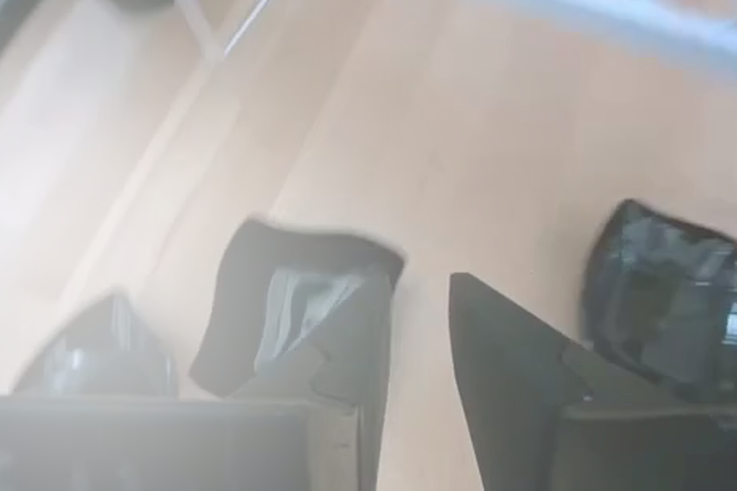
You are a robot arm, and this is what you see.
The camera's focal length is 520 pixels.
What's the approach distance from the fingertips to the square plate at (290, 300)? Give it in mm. 135 millimeters.
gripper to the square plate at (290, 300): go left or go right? Left.
